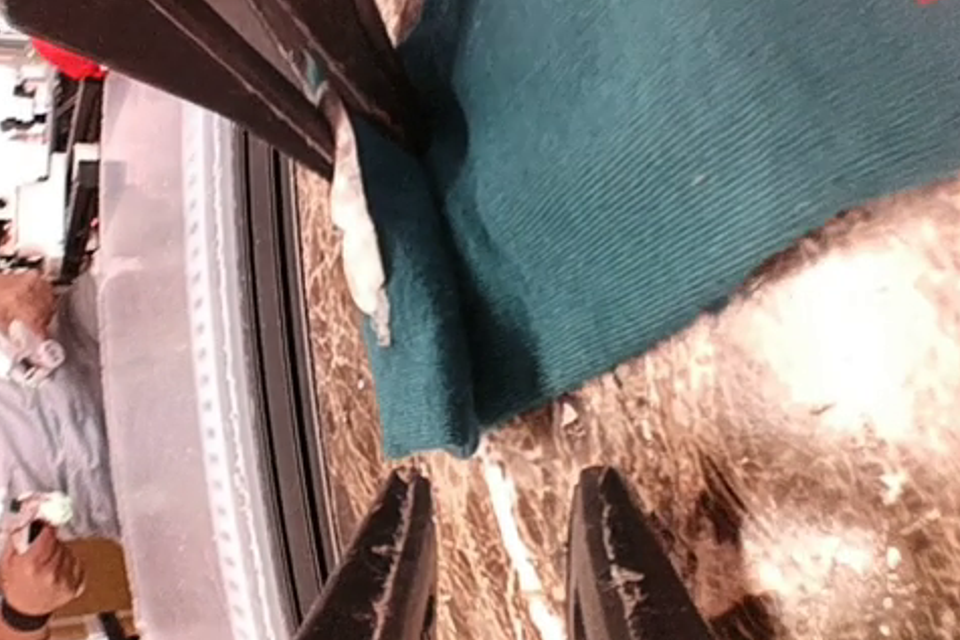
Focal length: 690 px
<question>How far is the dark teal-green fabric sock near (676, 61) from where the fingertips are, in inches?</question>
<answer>about 2.3 inches</answer>
